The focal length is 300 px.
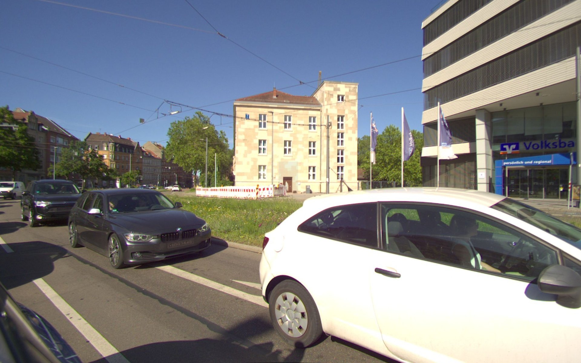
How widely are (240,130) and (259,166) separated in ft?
18.0

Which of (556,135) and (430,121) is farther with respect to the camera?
(430,121)

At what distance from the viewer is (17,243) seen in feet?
25.9

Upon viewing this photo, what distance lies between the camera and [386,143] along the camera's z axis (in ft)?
222

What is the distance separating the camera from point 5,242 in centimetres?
804

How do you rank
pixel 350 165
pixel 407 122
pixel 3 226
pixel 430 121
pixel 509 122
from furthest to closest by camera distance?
pixel 350 165
pixel 430 121
pixel 509 122
pixel 407 122
pixel 3 226

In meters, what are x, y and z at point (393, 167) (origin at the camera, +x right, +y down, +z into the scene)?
(26.03, -3.04, 73.07)

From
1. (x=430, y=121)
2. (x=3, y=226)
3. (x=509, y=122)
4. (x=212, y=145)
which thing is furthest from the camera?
(x=212, y=145)

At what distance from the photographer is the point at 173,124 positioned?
6779cm

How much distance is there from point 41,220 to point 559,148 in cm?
3841

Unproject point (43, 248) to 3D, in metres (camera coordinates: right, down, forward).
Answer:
(-5.79, 1.58, 7.21)

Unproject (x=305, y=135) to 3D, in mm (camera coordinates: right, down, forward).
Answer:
(2796, -6241, 43268)

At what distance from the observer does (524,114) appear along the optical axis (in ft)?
91.8

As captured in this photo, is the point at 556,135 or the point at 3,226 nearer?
the point at 3,226

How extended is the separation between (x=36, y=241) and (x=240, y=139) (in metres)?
34.3

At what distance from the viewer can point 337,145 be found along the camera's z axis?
139ft

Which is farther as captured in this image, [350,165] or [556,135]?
[350,165]

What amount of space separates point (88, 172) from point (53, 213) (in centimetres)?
7288

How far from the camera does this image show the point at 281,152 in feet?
140

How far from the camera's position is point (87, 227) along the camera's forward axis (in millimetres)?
6365

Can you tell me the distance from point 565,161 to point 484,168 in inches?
222

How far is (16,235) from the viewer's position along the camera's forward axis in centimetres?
911

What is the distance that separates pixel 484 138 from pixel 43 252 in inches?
1278
